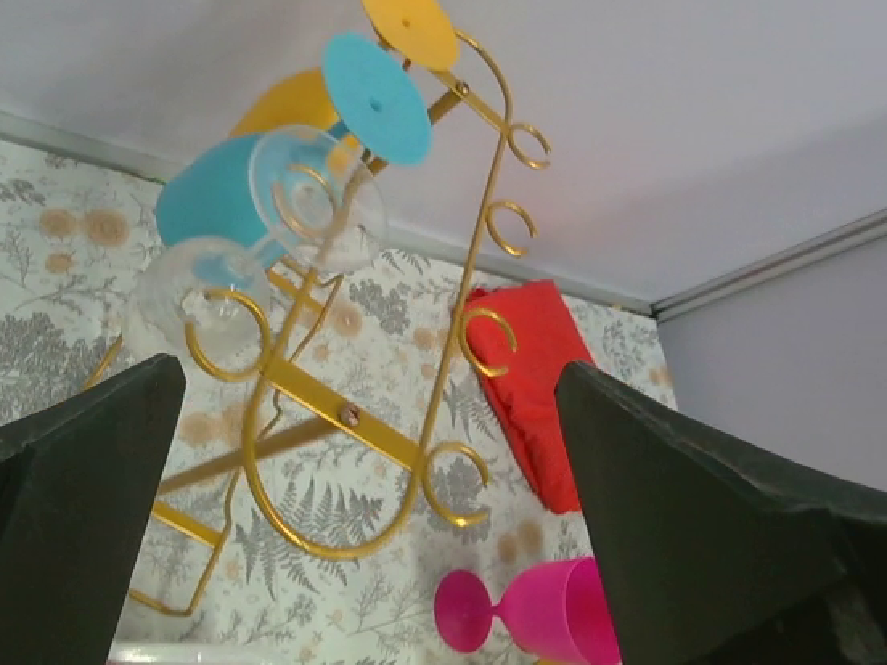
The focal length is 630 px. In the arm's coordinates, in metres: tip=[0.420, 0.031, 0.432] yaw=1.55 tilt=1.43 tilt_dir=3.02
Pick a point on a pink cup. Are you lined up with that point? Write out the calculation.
Pink cup: pixel (553, 609)
Where the gripper would land if lowered vertically: (34, 554)
Error right in the image ≈ 0.355 m
Error up in the image ≈ -0.034 m
Image right, in the arm's axes = (cos(yaw), sin(yaw)) = (cos(1.55), sin(1.55)) = (0.021, 1.000)
Image up, in the arm's axes = (-sin(yaw), cos(yaw)) = (-1.000, 0.021)
Move = error right × image right + error up × image up = 0.355 × (0.021, 1.000) + (-0.034) × (-1.000, 0.021) = (0.041, 0.354) m
Goal = tip + move = (0.420, 0.031) + (0.041, 0.354) = (0.461, 0.385) m
Distance to move = √(0.041² + 0.354²) = 0.356 m
Lined up (within 0.02 m)? 0.356 ≥ 0.02, so no
